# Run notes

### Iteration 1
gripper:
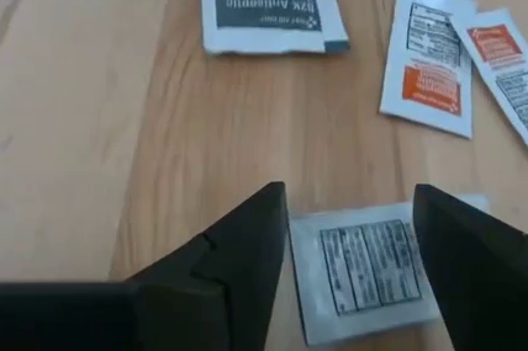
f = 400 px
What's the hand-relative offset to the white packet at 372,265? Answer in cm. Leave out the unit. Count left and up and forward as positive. [-0.5, -1.4, -1.0]

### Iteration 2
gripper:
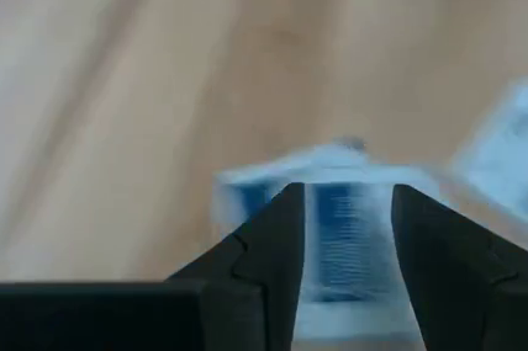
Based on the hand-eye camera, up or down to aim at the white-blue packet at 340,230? down
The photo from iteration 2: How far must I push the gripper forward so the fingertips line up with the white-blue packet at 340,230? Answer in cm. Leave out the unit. 1.3

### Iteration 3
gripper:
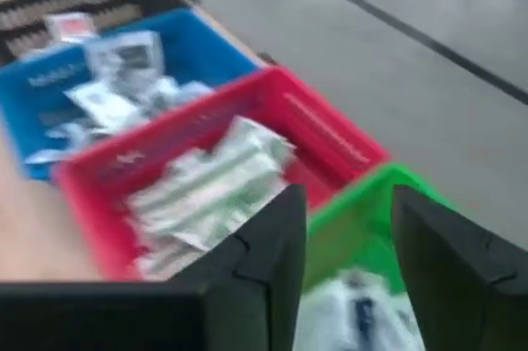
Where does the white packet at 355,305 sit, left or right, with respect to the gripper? right
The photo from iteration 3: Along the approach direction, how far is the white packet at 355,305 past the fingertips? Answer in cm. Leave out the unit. 5.9
